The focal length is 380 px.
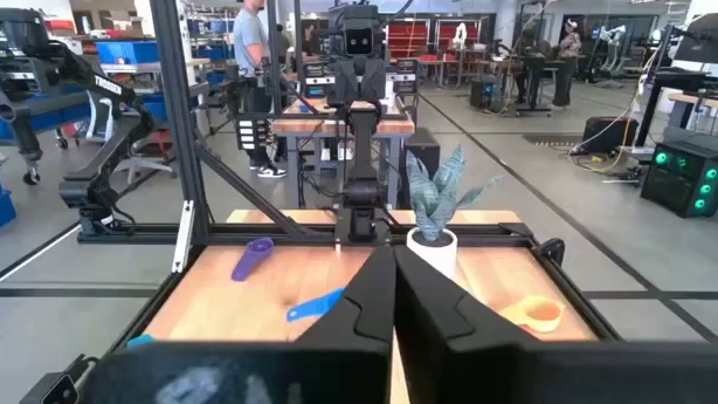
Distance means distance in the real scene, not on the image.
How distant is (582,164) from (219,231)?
4.220 metres

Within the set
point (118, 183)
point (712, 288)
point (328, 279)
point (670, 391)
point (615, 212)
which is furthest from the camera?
point (118, 183)

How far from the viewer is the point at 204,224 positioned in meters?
0.821

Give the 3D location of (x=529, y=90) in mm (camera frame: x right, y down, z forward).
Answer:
(2440, -1593, 5393)

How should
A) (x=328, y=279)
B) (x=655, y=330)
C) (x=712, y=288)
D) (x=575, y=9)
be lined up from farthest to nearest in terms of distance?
(x=575, y=9) > (x=712, y=288) > (x=655, y=330) > (x=328, y=279)

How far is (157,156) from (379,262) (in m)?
4.160

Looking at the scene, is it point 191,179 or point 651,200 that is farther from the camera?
point 651,200

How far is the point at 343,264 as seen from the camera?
0.771 m

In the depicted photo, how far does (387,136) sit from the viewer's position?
2.033 m

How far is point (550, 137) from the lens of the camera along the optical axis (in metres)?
4.813

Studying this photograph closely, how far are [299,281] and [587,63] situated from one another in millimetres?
6066

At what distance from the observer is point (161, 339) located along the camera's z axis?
1.889 feet

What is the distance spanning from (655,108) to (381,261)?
4.698 metres

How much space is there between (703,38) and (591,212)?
1876 mm

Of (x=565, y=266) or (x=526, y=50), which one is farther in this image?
(x=526, y=50)

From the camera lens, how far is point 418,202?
67.1 centimetres

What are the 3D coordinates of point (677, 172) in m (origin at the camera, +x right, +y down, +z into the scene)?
(2.502, -0.229, 2.941)

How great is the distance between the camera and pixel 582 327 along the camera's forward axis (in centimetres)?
60.1

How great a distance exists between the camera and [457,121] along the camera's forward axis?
5180 mm

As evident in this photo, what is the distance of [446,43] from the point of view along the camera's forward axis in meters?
5.193

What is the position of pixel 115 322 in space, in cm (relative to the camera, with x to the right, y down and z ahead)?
(-114.9, 56.8, 176.9)

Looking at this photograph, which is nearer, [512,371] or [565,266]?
[512,371]

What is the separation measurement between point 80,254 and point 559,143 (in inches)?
194.58
